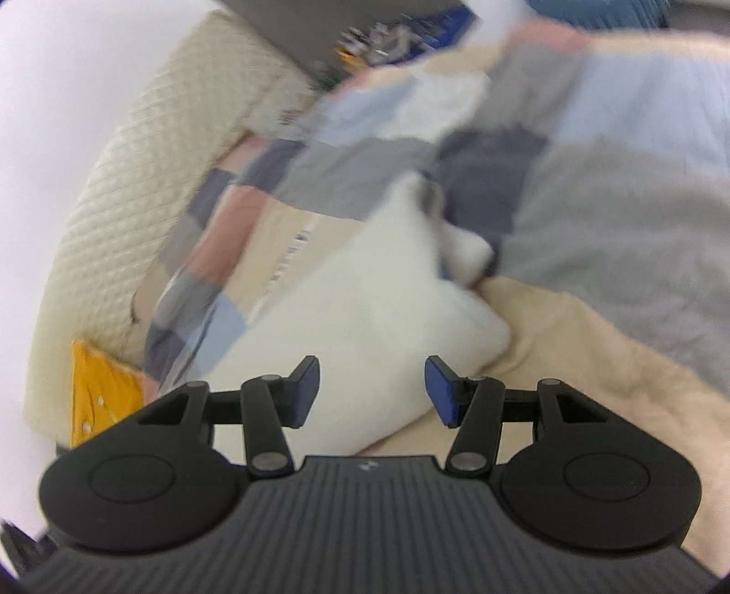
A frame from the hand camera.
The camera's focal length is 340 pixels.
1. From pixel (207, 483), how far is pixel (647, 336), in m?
0.210 meters
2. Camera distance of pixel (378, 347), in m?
0.216 meters
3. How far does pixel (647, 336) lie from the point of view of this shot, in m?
0.144 meters
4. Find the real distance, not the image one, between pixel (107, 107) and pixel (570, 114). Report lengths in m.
1.242 meters
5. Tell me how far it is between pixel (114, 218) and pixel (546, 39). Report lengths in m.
1.152 meters
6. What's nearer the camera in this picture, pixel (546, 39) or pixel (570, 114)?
Pixel (570, 114)
